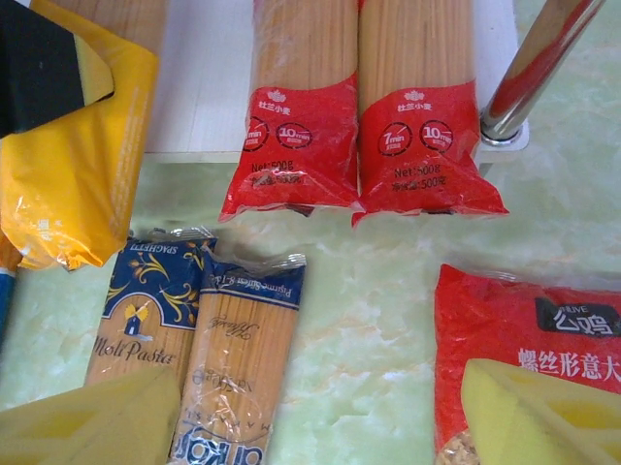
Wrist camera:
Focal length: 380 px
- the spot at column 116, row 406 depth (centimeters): 7
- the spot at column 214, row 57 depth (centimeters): 30
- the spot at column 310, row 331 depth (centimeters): 29
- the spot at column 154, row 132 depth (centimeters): 28
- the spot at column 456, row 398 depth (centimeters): 23
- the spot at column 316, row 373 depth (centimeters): 28
